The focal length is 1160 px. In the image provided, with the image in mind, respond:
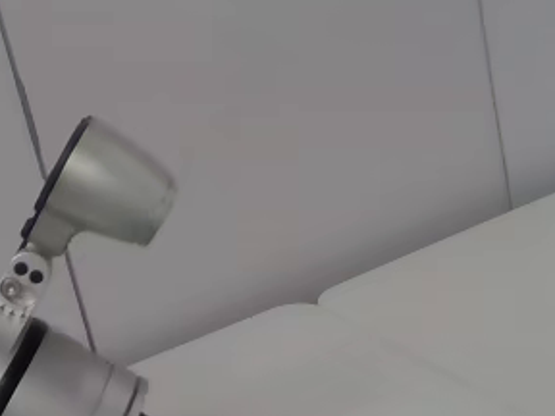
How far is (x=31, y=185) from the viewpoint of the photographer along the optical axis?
0.823 meters

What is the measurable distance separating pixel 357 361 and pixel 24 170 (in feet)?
0.884

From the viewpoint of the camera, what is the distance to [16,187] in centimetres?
81.8

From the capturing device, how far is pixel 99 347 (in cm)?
88.5

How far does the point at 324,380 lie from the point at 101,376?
0.361 m

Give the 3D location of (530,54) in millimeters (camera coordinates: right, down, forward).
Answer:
(215, -131, 1018)

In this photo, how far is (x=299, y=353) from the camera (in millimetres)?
847

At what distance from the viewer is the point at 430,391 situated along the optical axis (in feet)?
2.485

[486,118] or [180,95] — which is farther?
[486,118]

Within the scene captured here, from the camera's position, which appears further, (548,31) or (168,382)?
(548,31)

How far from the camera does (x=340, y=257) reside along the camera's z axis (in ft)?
3.198

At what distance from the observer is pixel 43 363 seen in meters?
0.446

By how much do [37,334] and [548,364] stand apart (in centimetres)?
41.3

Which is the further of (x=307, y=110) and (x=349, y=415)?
(x=307, y=110)

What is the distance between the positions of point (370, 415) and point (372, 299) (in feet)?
0.578

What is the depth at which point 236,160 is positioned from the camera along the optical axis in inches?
35.48

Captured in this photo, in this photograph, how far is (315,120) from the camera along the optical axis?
3.041 feet

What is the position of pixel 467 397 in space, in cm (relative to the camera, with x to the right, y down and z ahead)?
(11.7, 11.8, 74.4)

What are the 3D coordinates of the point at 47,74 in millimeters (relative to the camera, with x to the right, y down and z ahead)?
(-161, -94, 807)

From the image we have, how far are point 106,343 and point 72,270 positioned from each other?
68 mm

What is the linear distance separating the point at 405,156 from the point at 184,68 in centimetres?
22.3
